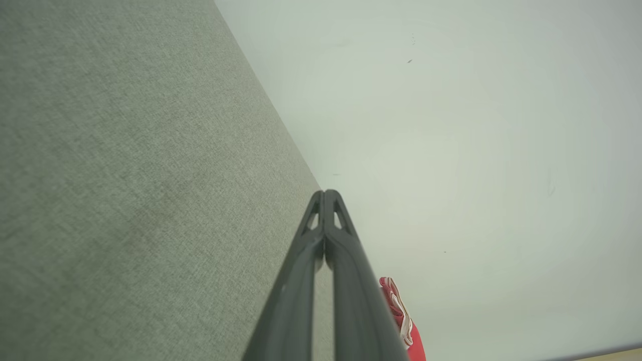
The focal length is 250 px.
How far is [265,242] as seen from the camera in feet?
0.82

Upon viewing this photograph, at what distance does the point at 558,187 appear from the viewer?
23.84 inches

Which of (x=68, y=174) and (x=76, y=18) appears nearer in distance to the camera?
(x=68, y=174)

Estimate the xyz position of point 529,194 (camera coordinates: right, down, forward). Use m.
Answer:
(0.550, 0.010, 0.622)

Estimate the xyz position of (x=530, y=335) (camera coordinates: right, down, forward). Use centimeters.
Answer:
(85.2, 59.0, 93.5)

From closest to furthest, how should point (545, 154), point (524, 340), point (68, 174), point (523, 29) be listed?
point (68, 174) < point (523, 29) < point (545, 154) < point (524, 340)

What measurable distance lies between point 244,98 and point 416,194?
0.50 meters

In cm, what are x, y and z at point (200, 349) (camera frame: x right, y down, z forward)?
(-7.8, 10.2, 15.2)

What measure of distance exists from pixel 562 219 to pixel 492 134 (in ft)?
1.19

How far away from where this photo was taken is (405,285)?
32.82 inches

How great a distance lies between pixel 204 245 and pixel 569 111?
2.458 ft

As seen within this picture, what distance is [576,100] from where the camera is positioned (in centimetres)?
49.1

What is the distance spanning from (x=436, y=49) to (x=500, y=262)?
66.3 centimetres

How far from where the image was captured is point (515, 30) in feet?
1.47

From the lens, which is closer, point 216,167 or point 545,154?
point 216,167

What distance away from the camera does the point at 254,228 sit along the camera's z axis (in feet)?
0.79

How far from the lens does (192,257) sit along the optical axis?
16.6 centimetres

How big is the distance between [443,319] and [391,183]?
0.63m

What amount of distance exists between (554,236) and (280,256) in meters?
0.84

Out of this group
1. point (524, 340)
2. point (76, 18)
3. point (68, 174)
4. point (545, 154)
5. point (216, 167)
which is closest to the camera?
point (68, 174)

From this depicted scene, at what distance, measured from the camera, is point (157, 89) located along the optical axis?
0.600 feet

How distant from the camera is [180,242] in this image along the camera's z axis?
0.529ft
